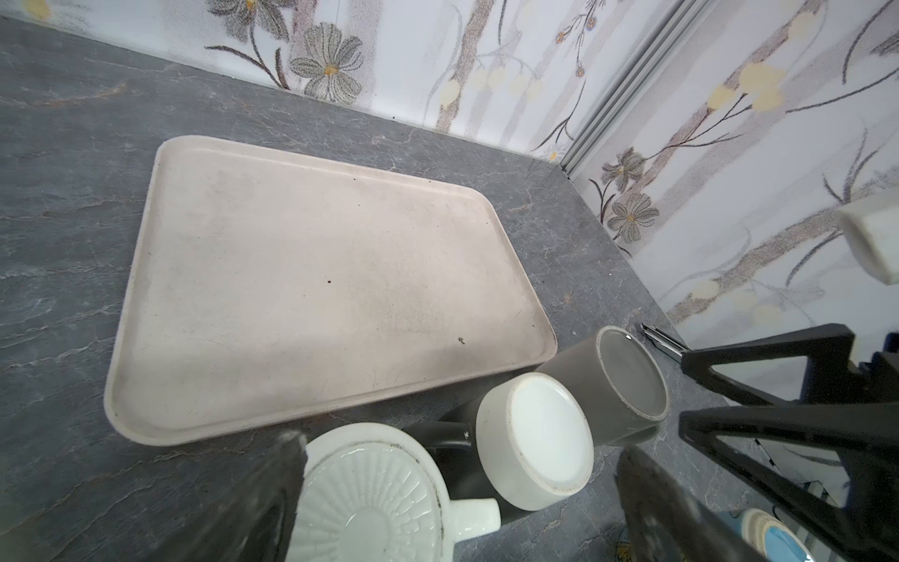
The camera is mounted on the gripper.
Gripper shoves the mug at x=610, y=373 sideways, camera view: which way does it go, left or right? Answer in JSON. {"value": "right"}
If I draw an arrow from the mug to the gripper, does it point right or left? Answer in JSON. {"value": "left"}
